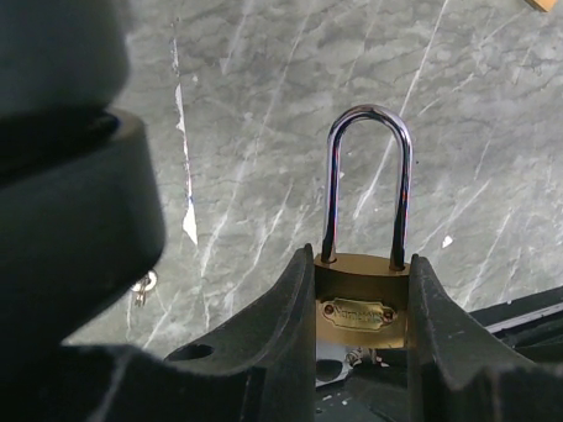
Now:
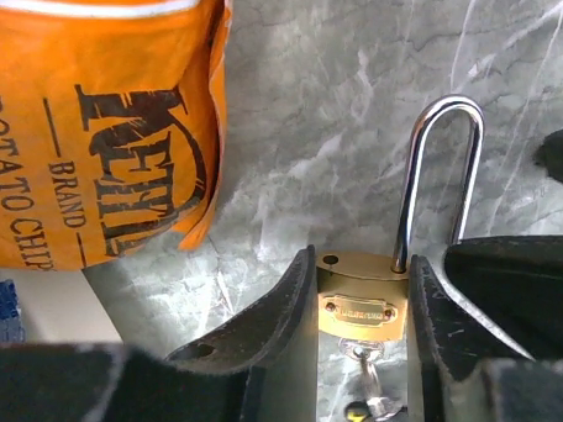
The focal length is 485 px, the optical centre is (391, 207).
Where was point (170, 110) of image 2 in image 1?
out of view
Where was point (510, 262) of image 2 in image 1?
moved
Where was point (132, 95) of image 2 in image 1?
out of view
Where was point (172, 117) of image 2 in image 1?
out of view
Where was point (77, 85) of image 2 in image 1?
out of view
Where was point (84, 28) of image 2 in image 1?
out of view
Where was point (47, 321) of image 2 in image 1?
out of view
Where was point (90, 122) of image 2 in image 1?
out of view
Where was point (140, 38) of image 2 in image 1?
out of view
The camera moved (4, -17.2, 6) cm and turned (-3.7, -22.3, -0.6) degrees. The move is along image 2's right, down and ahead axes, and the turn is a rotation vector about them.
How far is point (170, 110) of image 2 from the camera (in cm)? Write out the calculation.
Same point in image 1: out of view, so can't triangulate
Depth by eye ≈ 9.4 cm
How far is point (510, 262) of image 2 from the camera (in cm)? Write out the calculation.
Same point in image 1: it moved, so can't triangulate
Depth by eye ≈ 9.8 cm
